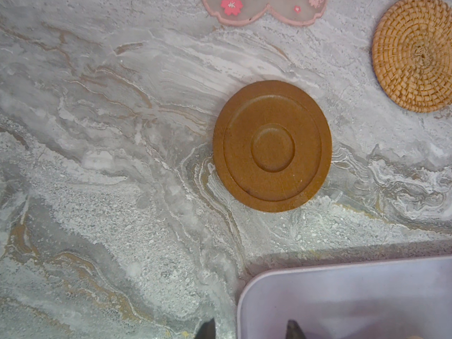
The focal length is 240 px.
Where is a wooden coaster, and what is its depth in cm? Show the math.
Pixel: (270, 133)
Edges: (213, 146), (331, 146)
Span in the image = 331 - 213 = 118 px
Real span ~ 10.7 cm
Distance = focal length * real span / span in the image = 240 * 10.7 / 118 = 21.8 cm
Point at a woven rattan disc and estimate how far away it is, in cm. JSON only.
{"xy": [420, 46], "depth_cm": 23.8}
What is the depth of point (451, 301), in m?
0.250
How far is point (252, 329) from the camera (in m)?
0.219
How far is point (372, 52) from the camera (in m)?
0.233
